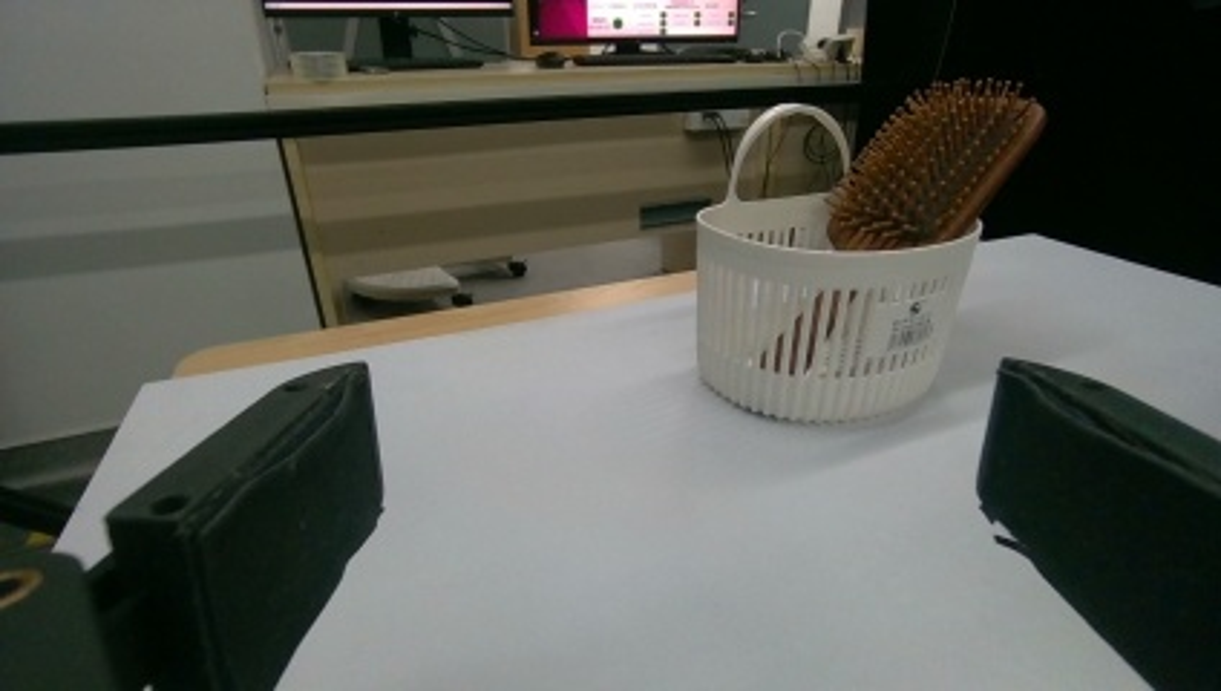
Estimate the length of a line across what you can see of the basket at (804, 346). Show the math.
Physical size ≈ 15.7 cm
Edges: (700, 213), (946, 350)
Size in the image = √((946 − 700)² + (350 − 213)²) = 282 px
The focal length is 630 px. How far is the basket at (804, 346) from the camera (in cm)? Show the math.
Distance from the camera = focal length × physical size ÷ size in the image = 630 × 15.7 ÷ 282 = 35.1 cm
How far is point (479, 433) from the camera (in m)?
0.341
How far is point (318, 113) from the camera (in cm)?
97.4
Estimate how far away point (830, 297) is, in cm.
30.5
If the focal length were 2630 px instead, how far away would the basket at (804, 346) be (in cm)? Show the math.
Distance from the camera = focal length × physical size ÷ size in the image = 2630 × 15.7 ÷ 282 = 146.4 cm
